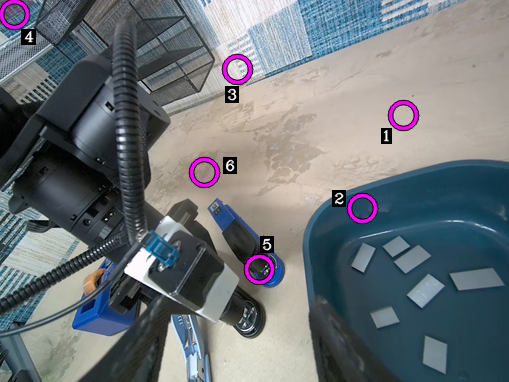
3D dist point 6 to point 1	0.351m.
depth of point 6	0.462m.
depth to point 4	0.528m.
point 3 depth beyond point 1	0.303m.
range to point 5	0.233m.
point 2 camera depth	0.214m.
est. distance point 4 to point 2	0.937m.
